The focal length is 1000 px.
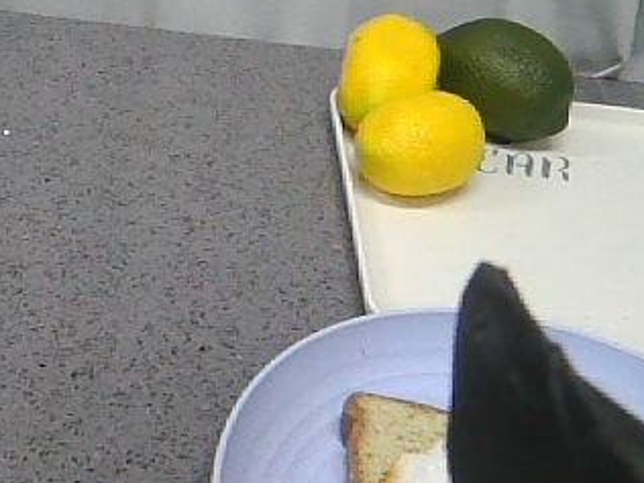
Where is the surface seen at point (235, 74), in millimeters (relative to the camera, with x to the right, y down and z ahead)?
(-57, -112, 661)

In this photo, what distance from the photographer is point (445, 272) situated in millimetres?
508

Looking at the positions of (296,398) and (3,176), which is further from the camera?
(3,176)

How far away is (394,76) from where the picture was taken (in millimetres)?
577

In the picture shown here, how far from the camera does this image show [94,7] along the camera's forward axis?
69.1 cm

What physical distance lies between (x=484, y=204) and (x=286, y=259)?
13.5cm

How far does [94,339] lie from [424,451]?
145 mm

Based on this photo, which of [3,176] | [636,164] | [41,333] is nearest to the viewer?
[41,333]

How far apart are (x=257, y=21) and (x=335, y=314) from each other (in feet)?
1.040

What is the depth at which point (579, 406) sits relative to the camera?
9.2 centimetres

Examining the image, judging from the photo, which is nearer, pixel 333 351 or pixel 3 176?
pixel 333 351

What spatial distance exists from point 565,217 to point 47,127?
0.295 meters

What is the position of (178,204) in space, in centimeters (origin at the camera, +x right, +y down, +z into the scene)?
(-7.4, -1.9, 51.5)

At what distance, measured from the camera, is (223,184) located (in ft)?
1.772

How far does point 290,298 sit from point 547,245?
0.157m

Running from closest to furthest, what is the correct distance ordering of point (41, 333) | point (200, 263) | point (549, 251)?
point (41, 333) → point (200, 263) → point (549, 251)

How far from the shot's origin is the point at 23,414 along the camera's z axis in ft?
1.235

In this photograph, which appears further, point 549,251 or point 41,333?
point 549,251

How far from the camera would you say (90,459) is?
1.198ft

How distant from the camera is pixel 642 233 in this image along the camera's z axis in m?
0.576

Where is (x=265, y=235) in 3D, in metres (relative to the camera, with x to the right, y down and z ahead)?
(-0.028, -0.003, 0.507)

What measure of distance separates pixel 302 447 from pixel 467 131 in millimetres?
229

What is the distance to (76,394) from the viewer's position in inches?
15.35
